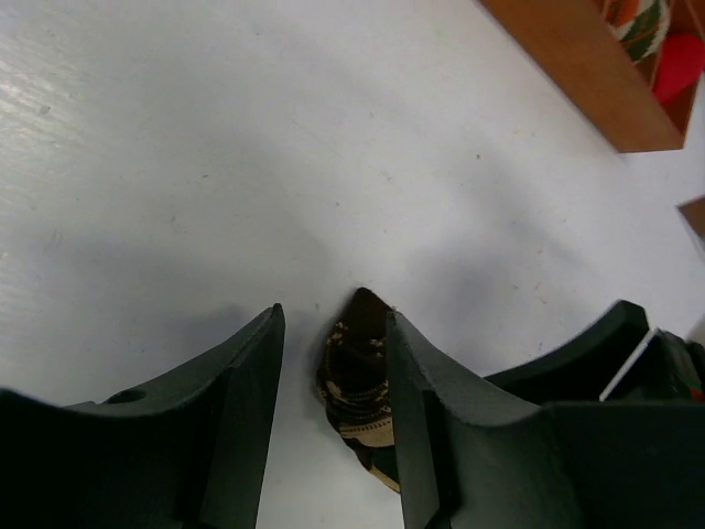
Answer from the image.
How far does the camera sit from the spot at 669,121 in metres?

0.317 meters

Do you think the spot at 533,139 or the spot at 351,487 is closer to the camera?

the spot at 351,487

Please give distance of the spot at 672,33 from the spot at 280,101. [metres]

0.344 meters

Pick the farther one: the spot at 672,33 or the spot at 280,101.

the spot at 672,33

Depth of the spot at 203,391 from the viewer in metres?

0.077 meters

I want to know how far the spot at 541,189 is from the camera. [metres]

0.310 meters

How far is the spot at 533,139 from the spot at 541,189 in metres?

0.037 meters

